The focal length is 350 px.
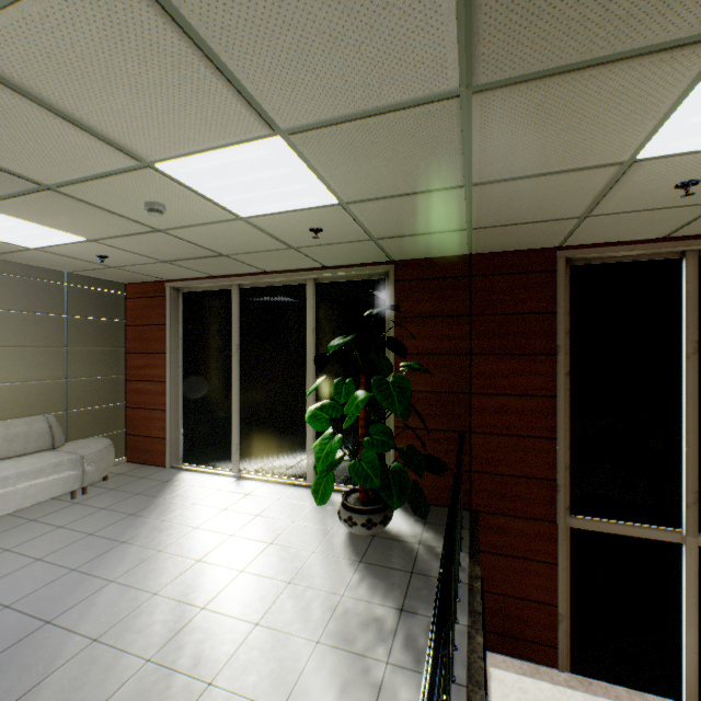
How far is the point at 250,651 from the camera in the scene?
7.87ft

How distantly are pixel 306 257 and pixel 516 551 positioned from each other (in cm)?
457

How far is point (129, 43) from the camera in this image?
4.61 ft

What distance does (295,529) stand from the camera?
4.03m

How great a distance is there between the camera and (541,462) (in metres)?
4.24

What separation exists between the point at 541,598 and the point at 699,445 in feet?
8.27

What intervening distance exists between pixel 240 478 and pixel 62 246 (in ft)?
13.0

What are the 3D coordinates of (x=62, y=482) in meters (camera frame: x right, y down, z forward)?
(-3.84, 1.76, 4.68)

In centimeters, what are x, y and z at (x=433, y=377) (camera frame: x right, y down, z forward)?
(110, 36, 466)

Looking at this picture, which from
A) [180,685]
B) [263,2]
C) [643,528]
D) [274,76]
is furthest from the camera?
[643,528]

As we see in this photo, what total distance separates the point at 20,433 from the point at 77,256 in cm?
254

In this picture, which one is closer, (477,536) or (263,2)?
(263,2)

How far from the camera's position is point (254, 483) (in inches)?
213

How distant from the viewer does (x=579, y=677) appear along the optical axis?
408 centimetres

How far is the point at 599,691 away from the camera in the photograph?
3.91m

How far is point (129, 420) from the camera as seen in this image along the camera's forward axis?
644 centimetres

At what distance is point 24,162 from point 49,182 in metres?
0.28

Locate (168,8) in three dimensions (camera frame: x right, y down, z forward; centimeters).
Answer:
(-66, -125, 128)

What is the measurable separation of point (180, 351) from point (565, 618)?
22.4 feet

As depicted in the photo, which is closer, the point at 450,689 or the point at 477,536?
the point at 450,689

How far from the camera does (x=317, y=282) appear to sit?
17.7 feet

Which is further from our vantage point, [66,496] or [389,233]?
[66,496]

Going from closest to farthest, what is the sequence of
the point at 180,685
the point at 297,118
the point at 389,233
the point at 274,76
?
1. the point at 274,76
2. the point at 297,118
3. the point at 180,685
4. the point at 389,233
